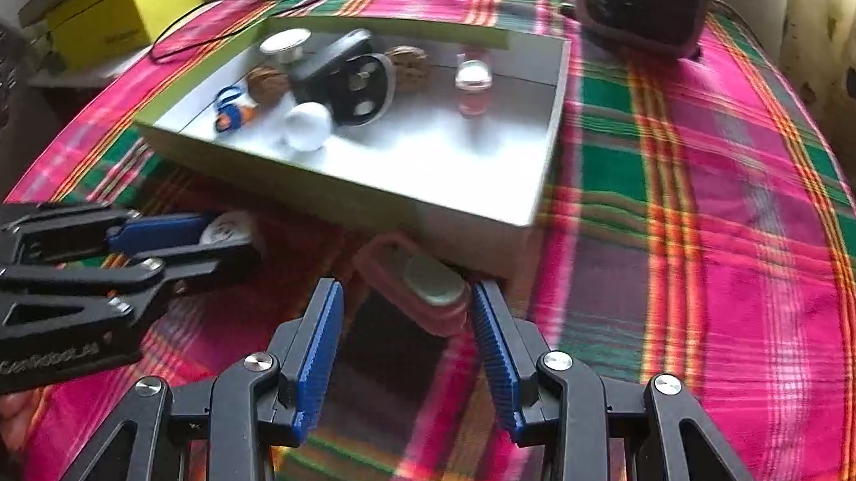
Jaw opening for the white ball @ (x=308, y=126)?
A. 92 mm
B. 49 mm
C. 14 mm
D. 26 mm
D. 26 mm

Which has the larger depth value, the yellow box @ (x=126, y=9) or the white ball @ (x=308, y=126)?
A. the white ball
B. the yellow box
B. the yellow box

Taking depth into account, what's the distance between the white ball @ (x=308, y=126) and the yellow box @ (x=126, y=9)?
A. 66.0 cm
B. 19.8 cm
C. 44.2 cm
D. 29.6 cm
C. 44.2 cm

